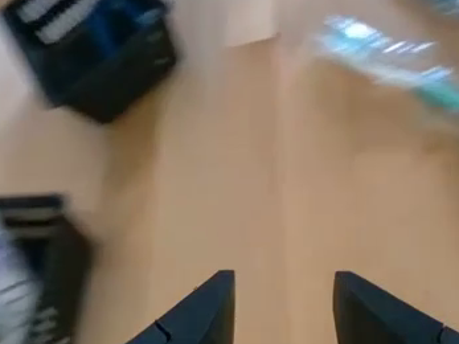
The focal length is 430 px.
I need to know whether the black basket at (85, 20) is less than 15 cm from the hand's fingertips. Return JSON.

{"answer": false}

